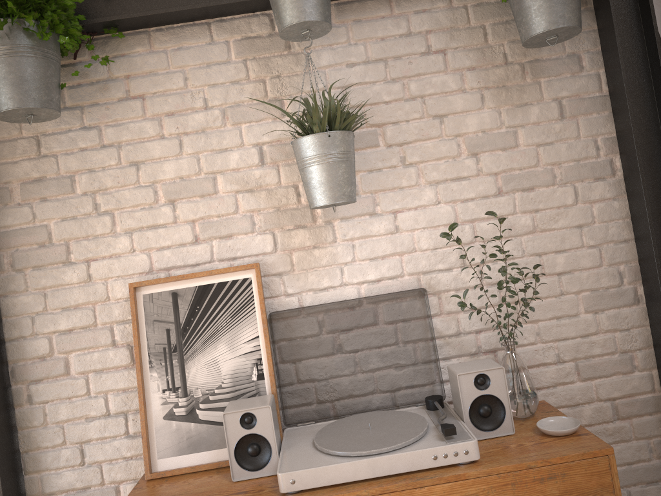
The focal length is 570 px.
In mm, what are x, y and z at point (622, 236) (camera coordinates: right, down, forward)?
(960, 43, 1880)

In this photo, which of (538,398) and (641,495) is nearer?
(538,398)

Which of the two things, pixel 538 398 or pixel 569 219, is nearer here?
pixel 538 398

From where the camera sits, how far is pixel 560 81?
6.22 ft

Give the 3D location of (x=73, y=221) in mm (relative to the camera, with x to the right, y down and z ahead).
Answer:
(-825, -8, 1839)

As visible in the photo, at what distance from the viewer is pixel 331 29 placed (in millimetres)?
1718

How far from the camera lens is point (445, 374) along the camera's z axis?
185cm

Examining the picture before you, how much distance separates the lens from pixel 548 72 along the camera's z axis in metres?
1.90

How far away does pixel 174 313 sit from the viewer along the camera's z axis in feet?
5.85

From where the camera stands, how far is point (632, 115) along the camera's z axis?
1798 millimetres

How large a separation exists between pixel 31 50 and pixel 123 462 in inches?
50.1

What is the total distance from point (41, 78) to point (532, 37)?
1.43 m

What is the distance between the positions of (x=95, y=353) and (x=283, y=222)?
73 centimetres

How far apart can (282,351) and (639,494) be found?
4.08 ft

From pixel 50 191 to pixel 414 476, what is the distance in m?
1.39

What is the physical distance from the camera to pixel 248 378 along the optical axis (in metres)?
1.74

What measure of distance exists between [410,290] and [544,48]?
36.2 inches

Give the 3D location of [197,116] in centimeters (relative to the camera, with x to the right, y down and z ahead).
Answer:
(-43, -35, 186)

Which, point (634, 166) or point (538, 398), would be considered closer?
point (538, 398)

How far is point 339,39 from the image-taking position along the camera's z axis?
1883 mm

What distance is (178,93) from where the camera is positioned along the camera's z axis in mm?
1864
